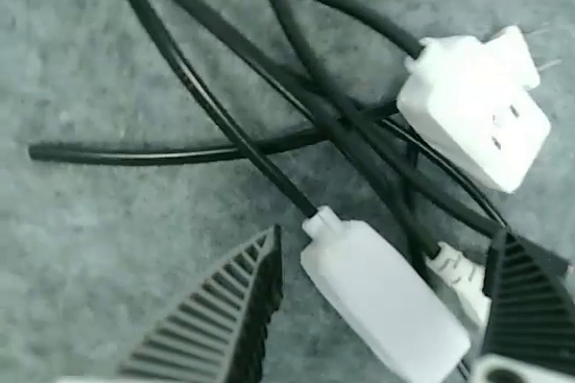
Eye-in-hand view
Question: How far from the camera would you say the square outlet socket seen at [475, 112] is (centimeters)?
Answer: 13.6 cm

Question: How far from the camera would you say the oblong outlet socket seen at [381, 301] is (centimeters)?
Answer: 12.3 cm

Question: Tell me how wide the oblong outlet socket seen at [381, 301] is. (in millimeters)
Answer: 23 mm

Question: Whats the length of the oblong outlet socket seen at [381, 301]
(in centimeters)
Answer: 5.4 cm

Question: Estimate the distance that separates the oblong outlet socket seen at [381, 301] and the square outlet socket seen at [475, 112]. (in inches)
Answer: 2.3 in

